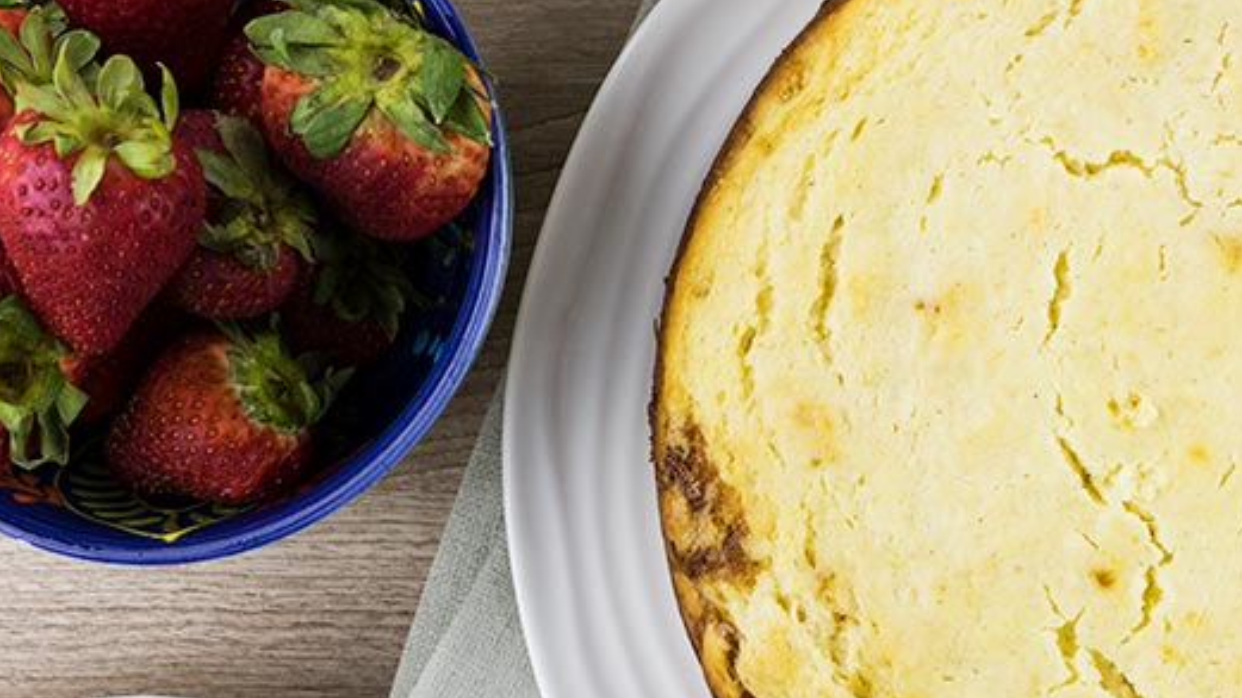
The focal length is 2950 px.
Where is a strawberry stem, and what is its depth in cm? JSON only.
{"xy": [368, 70], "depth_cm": 52.8}
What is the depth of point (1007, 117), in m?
0.53
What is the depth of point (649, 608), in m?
0.62
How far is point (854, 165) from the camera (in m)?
0.54
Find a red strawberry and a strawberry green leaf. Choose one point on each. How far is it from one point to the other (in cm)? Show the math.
Red strawberry: at (94, 194), depth ≈ 50.2 cm
Strawberry green leaf: at (13, 379), depth ≈ 52.6 cm
Offset across the image ≈ 3.7 cm
Depth offset = 52.6 − 50.2 = 2.4 cm
Total distance = √(offset across the image² + depth offset²) = √(3.7² + 2.4²) = 4.4 cm
